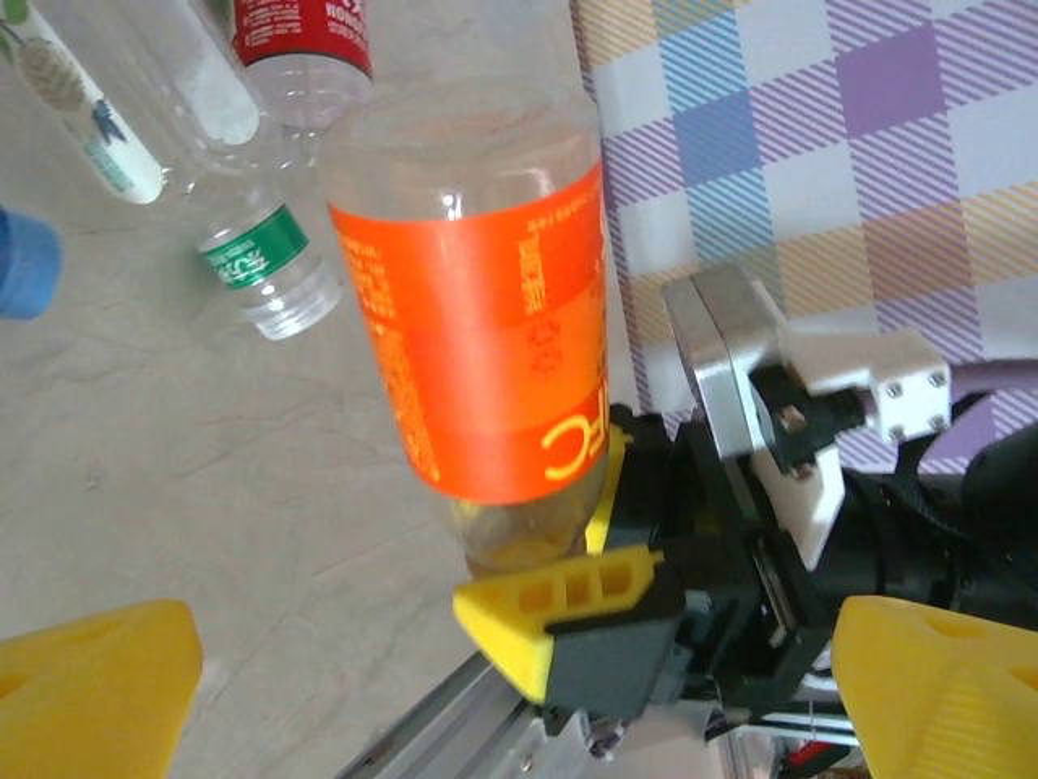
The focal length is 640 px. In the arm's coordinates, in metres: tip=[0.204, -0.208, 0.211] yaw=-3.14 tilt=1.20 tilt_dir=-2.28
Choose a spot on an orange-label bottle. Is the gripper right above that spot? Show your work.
Orange-label bottle: at (484, 307)
Going straight down, the gripper lands: left of the image
Error right in the image ≈ 0.007 m
Error up in the image ≈ 0.058 m
Image right, in the arm's axes = (cos(yaw), sin(yaw)) = (cos(-3.14), sin(-3.14)) = (-1.000, -0.002)
Image up, in the arm's axes = (-sin(yaw), cos(yaw)) = (0.002, -1.000)
Move = error right × image right + error up × image up = 0.007 × (-1.000, -0.002) + 0.058 × (0.002, -1.000) = (-0.007, -0.058) m
Goal = tip + move = (0.204, -0.208) + (-0.007, -0.058) = (0.197, -0.266) m
Length of the move = √((-0.007)² + (-0.058)²) = 0.058 m
Lined up (within 0.02 m)? 0.058 ≥ 0.02, so no
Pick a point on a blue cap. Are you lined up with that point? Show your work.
Blue cap: at (30, 247)
Going straight down, the gripper lands: left of the image
Error right in the image ≈ -0.021 m (as if seen from straight overhead; perspective puts the point's pixel right of the landing spot)
Error up in the image ≈ 0.102 m
Image right, in the arm's axes = (cos(yaw), sin(yaw)) = (cos(-3.14), sin(-3.14)) = (-1.000, -0.002)
Image up, in the arm's axes = (-sin(yaw), cos(yaw)) = (0.002, -1.000)
Move = error right × image right + error up × image up = -0.021 × (-1.000, -0.002) + 0.102 × (0.002, -1.000) = (0.021, -0.102) m
Goal = tip + move = (0.204, -0.208) + (0.021, -0.102) = (0.225, -0.310) m
Length of the move = √(0.021² + (-0.102)²) = 0.104 m
Lined up (within 0.02 m)? 0.104 ≥ 0.02, so no
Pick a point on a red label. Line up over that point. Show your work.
Red label: at (271, 28)
Going straight down, the gripper lands: left of the image
Error right in the image ≈ 0.037 m
Error up in the image ≈ 0.238 m
Image right, in the arm's axes = (cos(yaw), sin(yaw)) = (cos(-3.14), sin(-3.14)) = (-1.000, -0.002)
Image up, in the arm's axes = (-sin(yaw), cos(yaw)) = (0.002, -1.000)
Move = error right × image right + error up × image up = 0.037 × (-1.000, -0.002) + 0.238 × (0.002, -1.000) = (-0.037, -0.238) m
Goal = tip + move = (0.204, -0.208) + (-0.037, -0.238) = (0.167, -0.446) m
Length of the move = √((-0.037)² + (-0.238)²) = 0.241 m
Lined up before moving (within 0.02 m)? 0.241 ≥ 0.02, so no
